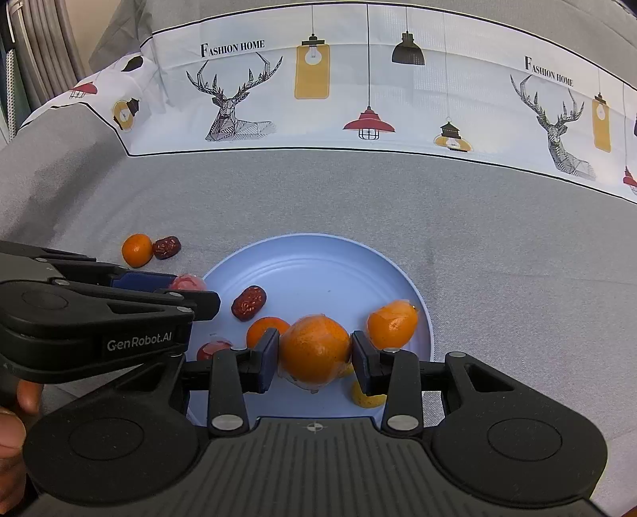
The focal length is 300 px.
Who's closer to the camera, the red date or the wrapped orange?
The wrapped orange
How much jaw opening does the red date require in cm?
2.2 cm
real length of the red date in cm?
3.3 cm
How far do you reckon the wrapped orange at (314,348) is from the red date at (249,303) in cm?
12.6 cm
